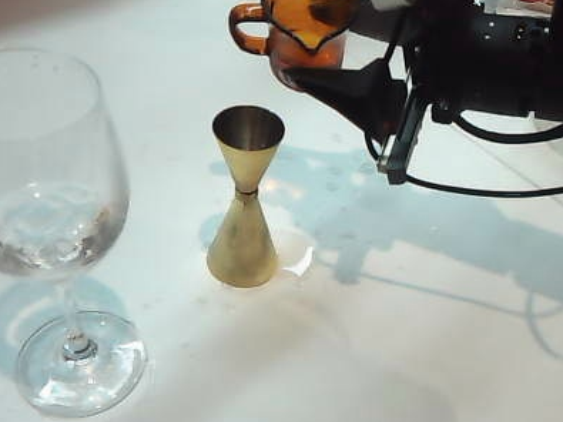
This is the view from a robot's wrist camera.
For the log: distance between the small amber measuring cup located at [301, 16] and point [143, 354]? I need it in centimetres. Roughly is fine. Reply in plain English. Straight-line distance, the small amber measuring cup located at [301, 16] to point [143, 354]: 23 centimetres.
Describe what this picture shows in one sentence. A gold double-ended jigger stands on a white table between a clear stemmed glass and a black robot gripper, with an amber glass cup with a handle behind it.
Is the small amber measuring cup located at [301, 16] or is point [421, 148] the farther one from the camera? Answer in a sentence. Of the pair the small amber measuring cup located at [301, 16] and point [421, 148], the one farther out is point [421, 148].
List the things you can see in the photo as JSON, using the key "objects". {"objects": ["stemmed glass", "gold jigger", "amber glass cup with a handle", "black robot gripper", "black cable", "white table"]}
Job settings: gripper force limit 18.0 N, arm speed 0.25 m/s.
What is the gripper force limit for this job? 18.0 N
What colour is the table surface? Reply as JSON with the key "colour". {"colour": "white"}
